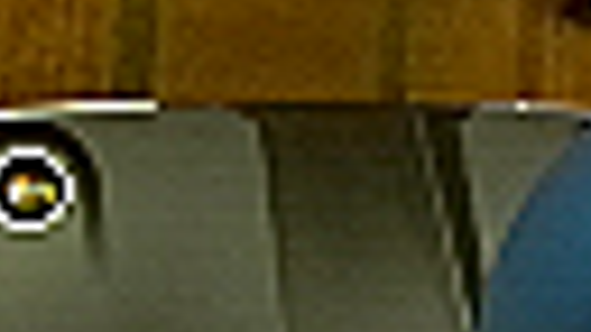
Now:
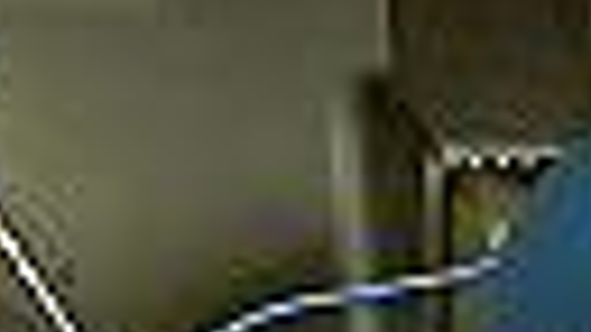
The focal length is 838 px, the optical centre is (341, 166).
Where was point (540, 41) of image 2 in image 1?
[407, 282]
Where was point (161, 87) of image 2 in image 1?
out of view
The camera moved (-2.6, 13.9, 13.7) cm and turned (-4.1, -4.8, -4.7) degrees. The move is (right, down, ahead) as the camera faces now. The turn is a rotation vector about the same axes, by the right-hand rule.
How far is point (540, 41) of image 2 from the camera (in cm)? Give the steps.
Match in image 1: (407, 282)
Lens distortion: small
With the camera's turn undone = (407, 282) rotated by (4.1, 4.8, 4.7) degrees = (470, 230)
Disparity in y = 230 - 41 = 189 px
Pixels from centre = 230 - 166 = 64 px
Depth = (focal length * move down - pixels from centre * move ahead) / disparity = (838 * 13.9 - 64 * 13.7) / 189 = (11648.2 - 876.8) / 189 = 10771.4 / 189 = 57.0 cm
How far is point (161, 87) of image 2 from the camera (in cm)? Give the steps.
Match in image 1: out of view, so can't triangulate
Depth by eye: about 41.9 cm
